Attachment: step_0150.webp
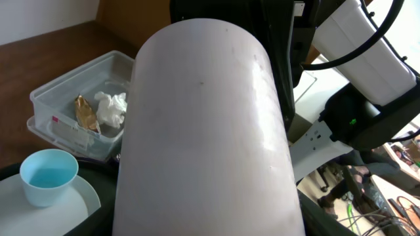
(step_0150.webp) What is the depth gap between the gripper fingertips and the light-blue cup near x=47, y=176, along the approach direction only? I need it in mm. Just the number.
222
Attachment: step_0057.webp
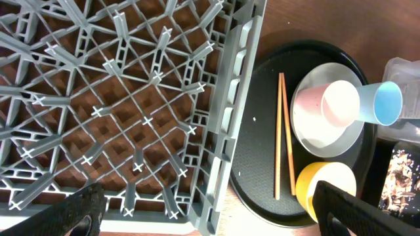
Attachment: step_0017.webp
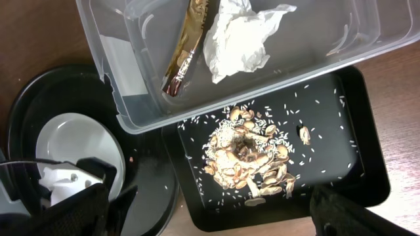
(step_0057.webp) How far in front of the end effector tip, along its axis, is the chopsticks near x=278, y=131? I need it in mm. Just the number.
279
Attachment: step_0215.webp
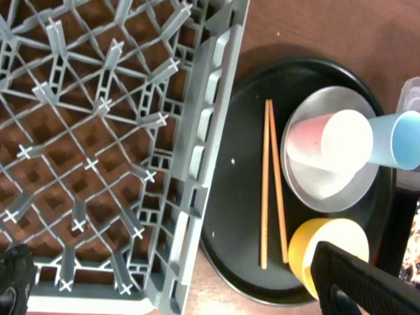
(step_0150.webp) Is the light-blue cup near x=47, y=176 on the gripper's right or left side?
left
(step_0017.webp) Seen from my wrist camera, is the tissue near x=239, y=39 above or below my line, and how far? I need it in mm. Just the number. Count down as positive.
-51
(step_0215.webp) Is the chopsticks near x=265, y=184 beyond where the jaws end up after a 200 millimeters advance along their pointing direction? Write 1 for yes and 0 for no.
1
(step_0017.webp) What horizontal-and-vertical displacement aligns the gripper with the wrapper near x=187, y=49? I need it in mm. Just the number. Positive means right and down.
-31, -34
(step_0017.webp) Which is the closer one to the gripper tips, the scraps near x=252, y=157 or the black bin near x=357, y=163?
scraps
